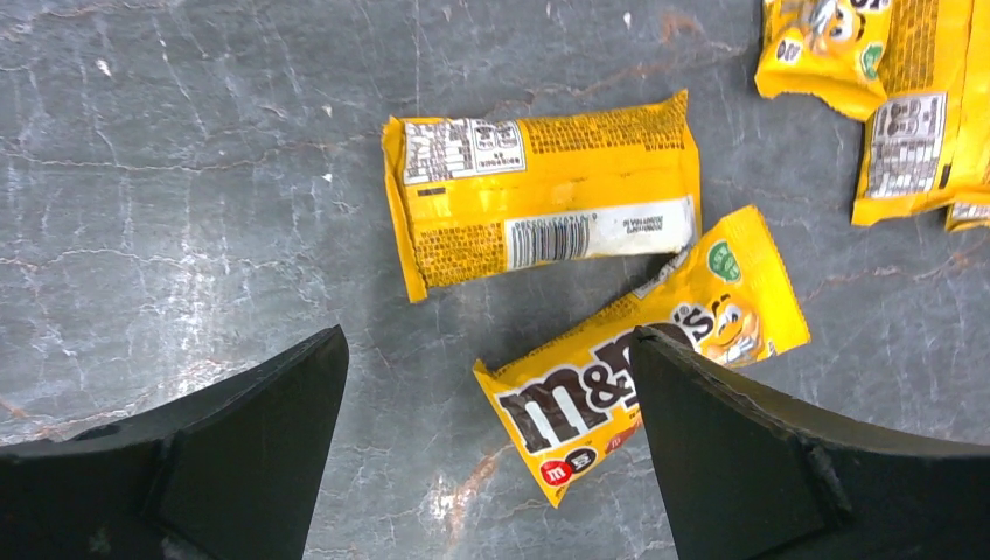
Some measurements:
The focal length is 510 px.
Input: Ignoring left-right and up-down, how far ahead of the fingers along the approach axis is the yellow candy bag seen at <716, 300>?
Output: Around 2.8 centimetres.
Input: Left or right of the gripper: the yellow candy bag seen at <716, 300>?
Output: Right.
